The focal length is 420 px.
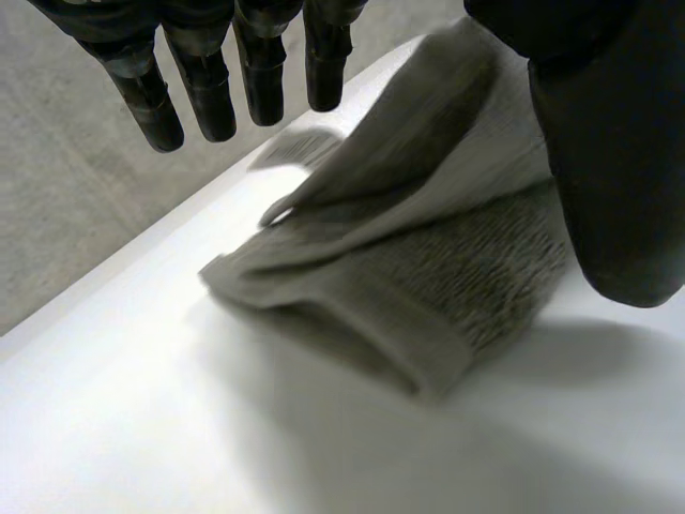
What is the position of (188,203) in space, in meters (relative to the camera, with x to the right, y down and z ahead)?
(-0.229, -0.084, 0.622)

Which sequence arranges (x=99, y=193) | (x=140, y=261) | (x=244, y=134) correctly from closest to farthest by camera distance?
(x=140, y=261) < (x=99, y=193) < (x=244, y=134)

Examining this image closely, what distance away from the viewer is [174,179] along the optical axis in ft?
2.124

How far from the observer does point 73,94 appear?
55.7 cm

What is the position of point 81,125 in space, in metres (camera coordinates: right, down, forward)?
(-0.356, -0.183, 0.566)

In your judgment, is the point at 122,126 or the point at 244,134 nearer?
the point at 122,126

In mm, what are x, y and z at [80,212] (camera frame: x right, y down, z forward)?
(-362, -66, 574)

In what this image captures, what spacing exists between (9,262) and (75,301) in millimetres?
118

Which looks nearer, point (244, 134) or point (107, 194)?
point (107, 194)

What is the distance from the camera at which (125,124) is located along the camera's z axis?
0.599 meters

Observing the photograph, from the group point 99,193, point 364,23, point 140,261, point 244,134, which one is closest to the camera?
point 140,261

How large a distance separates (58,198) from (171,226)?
156 millimetres

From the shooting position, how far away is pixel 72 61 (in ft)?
1.816

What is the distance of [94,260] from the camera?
58.8cm

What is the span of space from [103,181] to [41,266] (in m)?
0.139

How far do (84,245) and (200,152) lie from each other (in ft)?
0.723

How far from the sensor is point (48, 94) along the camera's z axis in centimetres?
54.1

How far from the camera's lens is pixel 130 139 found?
1.982 feet

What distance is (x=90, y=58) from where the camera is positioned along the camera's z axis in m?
0.566

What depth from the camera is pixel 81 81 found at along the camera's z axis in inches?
22.13

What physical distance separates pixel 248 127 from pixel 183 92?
11.6cm

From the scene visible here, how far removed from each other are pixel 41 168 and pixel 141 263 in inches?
8.34
